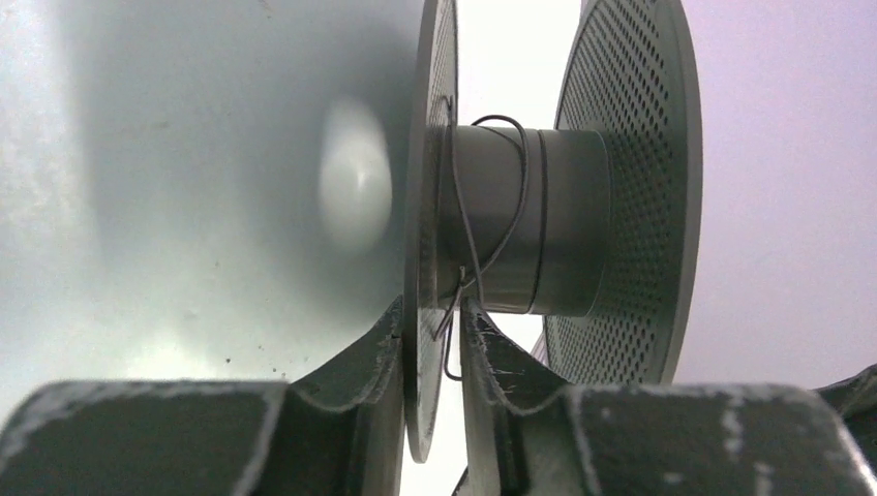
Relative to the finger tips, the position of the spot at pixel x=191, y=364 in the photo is lower.
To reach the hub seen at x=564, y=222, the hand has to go right.
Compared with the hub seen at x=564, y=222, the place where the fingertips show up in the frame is lower.
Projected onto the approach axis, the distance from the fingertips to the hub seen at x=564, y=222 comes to 4.0 cm.
